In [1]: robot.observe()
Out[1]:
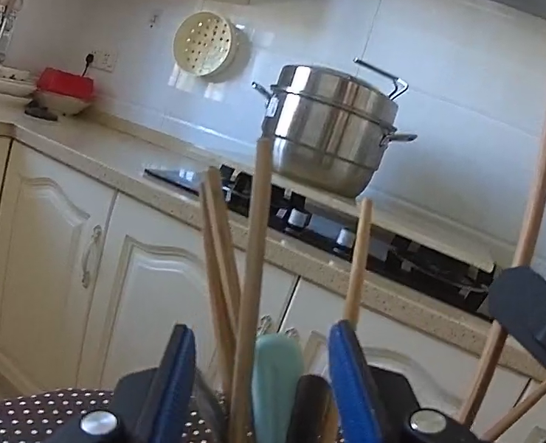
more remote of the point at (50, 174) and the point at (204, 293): the point at (50, 174)
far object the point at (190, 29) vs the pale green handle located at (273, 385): the point at (190, 29)
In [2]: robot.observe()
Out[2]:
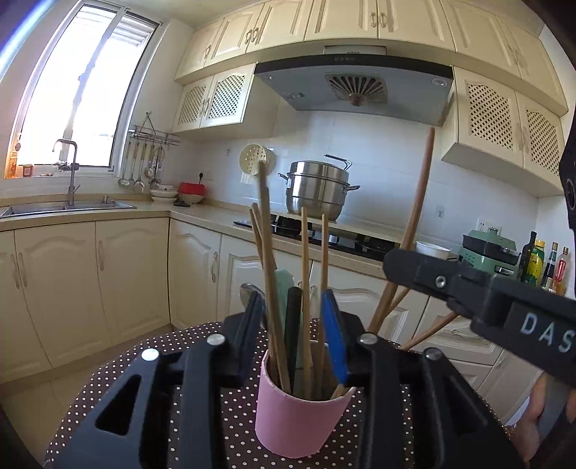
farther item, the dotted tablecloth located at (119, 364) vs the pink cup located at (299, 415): the dotted tablecloth
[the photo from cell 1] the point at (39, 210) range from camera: 98.6 cm
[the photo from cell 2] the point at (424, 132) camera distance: 98.9 cm
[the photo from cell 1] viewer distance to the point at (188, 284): 82.3 cm
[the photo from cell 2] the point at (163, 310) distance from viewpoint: 114.4 cm
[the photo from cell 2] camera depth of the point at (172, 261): 110.9 cm
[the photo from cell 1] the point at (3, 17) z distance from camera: 133.5 cm
